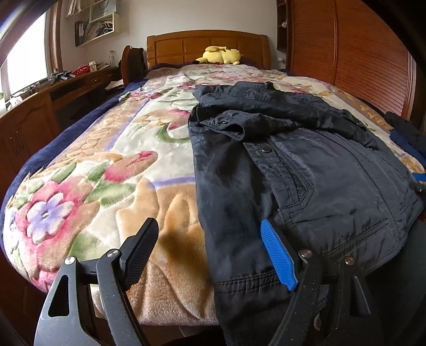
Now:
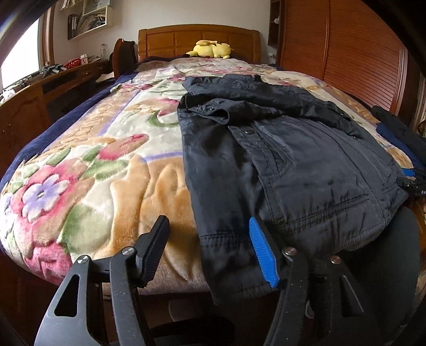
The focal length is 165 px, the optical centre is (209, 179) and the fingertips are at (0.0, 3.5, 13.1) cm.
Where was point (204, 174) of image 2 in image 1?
[219, 210]
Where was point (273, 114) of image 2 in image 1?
[290, 127]
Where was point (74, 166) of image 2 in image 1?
[79, 185]
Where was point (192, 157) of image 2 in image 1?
[206, 187]
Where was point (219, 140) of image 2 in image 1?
[234, 163]
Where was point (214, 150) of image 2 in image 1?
[229, 177]
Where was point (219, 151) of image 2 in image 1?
[236, 178]
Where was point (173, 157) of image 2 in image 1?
[184, 184]
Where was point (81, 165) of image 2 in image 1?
[86, 185]
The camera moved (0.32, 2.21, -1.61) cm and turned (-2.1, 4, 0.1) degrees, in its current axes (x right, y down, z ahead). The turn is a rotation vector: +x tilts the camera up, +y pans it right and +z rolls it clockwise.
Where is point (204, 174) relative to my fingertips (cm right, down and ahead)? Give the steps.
Same point in image 1: (219, 210)
Lens distortion: small
Without the rotation = (219, 210) rotated by (2.1, -4, -0.1) degrees = (207, 204)
Shift in y = 204 - 174 = 30 px
Pixels from centre = 204 - 179 = 25 px
Depth = (focal length · move down - pixels from centre · move ahead) / shift = (165 · 2.21 - 25 · (-1.61)) / 30 = (364.65 - (-40.25)) / 30 = 404.9 / 30 = 13.5 cm
Right of the camera = (x - centre x) · depth / focal length = (204 - 209) · 13.5 / 165 = -0.4 cm
Down from the camera = (y - centre y) · depth / focal length = (174 - 179) · 13.5 / 165 = -0.4 cm
From the fingertips = (right, down, depth) - fingertips = (-0.4, -0.4, 13.5) - (0.0, 3.5, 13.1) = (-0.4, -3.9, 0.4) cm
Between the fingers? no
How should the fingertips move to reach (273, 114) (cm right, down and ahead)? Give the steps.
Same point in image 1: (290, 127)
Lens distortion: too large to triangulate
Depth by eye ≈ 29.2 cm
Right of the camera ≈ 12.8 cm
Down from the camera ≈ -12.9 cm
From the fingertips = (right, down, depth) - fingertips = (12.8, -12.9, 29.2) - (0.0, 3.5, 13.1) = (12.8, -16.4, 16.1) cm
Between the fingers? no
